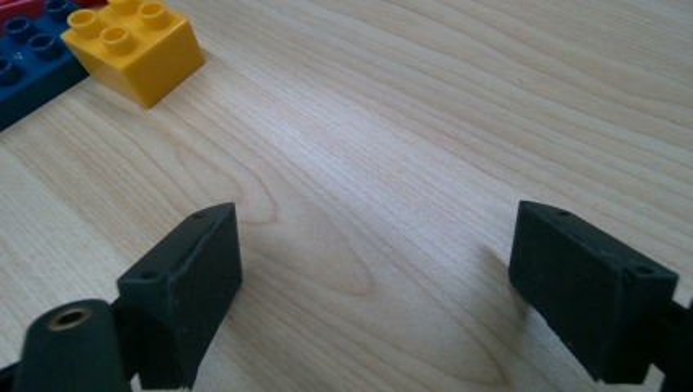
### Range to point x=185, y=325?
6.1 centimetres

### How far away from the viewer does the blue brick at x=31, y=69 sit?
12.9 centimetres

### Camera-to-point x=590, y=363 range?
6.5 centimetres

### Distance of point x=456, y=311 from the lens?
9.8 centimetres

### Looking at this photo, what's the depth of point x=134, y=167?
12.0 centimetres

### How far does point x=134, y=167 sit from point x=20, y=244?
3.8 centimetres

